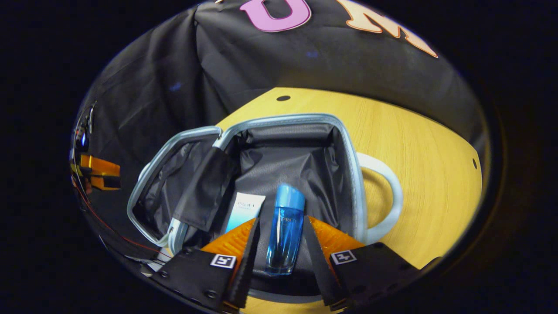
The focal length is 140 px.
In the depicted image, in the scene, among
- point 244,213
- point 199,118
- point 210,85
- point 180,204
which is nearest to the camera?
point 180,204

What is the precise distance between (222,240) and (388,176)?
0.714 ft

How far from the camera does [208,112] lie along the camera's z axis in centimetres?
69.7

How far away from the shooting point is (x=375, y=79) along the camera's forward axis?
1.025 ft

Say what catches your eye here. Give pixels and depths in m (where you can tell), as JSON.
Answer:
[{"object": "tube", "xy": [245, 211], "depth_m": 0.197}, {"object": "table", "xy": [427, 144]}, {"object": "bottle", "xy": [285, 231]}, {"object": "suitcase", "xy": [348, 144], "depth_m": 0.182}]

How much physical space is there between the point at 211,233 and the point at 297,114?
275mm

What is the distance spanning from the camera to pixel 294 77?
0.479 m

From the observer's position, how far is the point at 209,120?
735mm

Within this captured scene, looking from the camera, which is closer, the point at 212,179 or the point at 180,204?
the point at 180,204

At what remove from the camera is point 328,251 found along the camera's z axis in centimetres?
7.2

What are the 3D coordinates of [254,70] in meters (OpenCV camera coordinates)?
(-0.115, -0.480, 0.515)

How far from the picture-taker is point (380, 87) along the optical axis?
32.5 cm

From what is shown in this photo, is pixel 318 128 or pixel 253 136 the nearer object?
pixel 318 128

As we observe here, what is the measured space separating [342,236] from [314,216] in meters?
0.094

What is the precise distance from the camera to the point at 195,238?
0.481 ft

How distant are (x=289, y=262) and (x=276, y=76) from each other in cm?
68.1

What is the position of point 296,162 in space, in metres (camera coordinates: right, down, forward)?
(0.031, 0.002, 0.249)

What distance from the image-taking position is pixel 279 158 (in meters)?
0.265
